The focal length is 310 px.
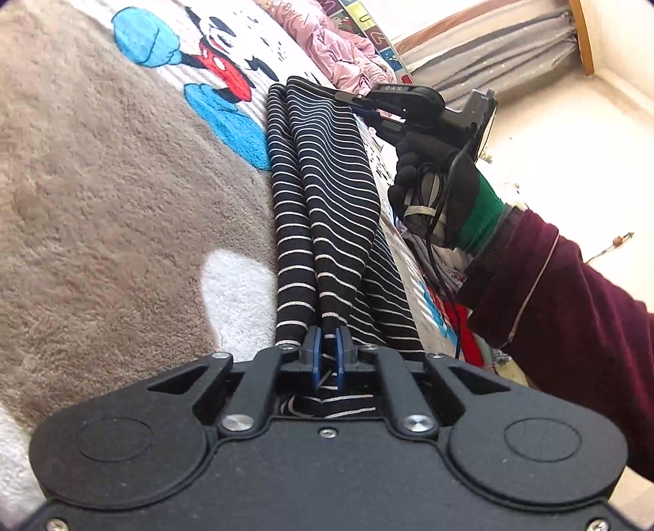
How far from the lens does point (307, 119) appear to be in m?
0.296

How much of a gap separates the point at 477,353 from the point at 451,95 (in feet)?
5.644

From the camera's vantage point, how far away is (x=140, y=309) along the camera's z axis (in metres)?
0.095

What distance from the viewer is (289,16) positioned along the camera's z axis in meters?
0.975

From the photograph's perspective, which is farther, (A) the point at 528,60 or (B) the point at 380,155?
(A) the point at 528,60

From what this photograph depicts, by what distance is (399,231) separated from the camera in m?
0.645

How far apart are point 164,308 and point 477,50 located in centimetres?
211.9

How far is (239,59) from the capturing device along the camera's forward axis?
320 mm

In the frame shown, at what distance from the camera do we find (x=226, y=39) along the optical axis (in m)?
0.320

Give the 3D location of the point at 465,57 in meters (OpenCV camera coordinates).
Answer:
(0.855, -1.290, 1.445)

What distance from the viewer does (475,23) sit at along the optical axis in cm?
127.3

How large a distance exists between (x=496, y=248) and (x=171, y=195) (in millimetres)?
263

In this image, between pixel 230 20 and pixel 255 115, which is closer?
pixel 255 115

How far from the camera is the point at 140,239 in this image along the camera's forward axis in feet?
0.353

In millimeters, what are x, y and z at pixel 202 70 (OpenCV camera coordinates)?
(-115, -174, 218)

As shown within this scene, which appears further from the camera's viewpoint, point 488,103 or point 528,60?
point 528,60

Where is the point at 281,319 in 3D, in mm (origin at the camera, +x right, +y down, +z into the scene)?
(-25, 31, 162)

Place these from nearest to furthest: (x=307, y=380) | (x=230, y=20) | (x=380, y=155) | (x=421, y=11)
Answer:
(x=307, y=380)
(x=230, y=20)
(x=380, y=155)
(x=421, y=11)

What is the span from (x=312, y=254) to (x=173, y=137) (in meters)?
0.114

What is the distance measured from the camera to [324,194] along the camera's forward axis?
0.232 metres

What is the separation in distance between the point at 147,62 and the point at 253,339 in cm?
19.8

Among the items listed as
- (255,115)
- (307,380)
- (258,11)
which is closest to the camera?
(307,380)

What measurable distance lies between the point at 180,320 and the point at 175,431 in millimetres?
65
